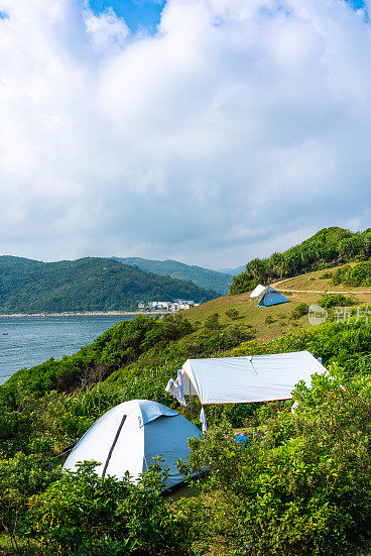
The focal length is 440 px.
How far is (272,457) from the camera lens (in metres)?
6.10

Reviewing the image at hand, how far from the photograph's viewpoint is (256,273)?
5512 centimetres

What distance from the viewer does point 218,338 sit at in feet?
92.4

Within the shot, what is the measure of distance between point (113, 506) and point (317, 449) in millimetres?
2960

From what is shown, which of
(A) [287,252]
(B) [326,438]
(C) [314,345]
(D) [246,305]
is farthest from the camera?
(A) [287,252]

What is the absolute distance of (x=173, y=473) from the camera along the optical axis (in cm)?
918

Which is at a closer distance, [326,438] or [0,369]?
[326,438]

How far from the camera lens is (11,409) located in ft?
30.0

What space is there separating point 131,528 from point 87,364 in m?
26.2

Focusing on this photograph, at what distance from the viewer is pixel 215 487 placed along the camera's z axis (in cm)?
642

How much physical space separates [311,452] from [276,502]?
2.86 ft

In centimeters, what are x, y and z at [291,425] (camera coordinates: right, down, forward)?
(178, 247, 710)

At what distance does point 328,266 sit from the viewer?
1962 inches

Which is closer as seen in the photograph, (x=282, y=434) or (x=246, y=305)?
(x=282, y=434)

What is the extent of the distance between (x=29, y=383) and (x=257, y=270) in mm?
35988

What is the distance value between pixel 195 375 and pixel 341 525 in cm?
760

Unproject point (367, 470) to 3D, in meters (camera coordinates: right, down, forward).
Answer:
(2.59, 2.74, 5.94)

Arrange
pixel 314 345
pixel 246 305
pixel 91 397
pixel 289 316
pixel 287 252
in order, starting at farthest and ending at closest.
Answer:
pixel 287 252 > pixel 246 305 > pixel 289 316 > pixel 314 345 > pixel 91 397

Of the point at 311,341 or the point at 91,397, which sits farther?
the point at 311,341

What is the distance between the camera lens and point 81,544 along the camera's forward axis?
16.1 ft

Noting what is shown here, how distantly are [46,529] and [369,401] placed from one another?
491cm

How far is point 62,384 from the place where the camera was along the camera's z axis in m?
26.4

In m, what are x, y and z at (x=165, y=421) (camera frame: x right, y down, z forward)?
(-0.44, 3.25, 9.67)
